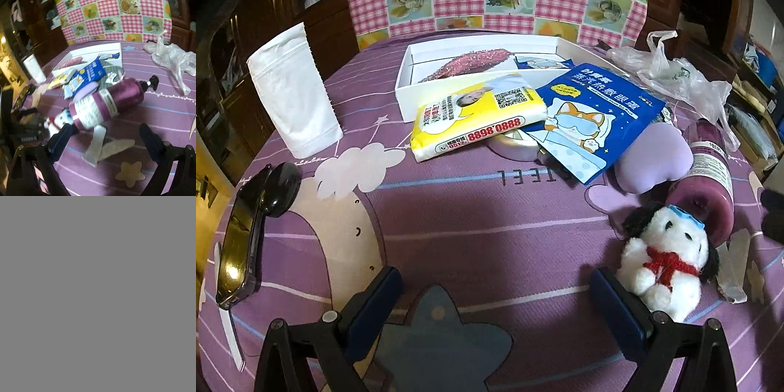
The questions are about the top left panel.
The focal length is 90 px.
Prompt: please estimate depth for the purple pump bottle near x=106, y=102
Give it in cm. Tell me briefly.
Response: 14.5 cm or so.

Prompt: Depth to the crumpled plastic bag near x=177, y=60, please. Give it in cm. Tell me briefly.
Response: I'd say 15.5 cm.

Prompt: How far off is pixel x=133, y=162 from whoever took this picture? Give it in cm. Tell me briefly.
Response: Close to 11.5 cm.

Prompt: the plush dog near x=58, y=120 further than 10 cm from cam
Response: yes

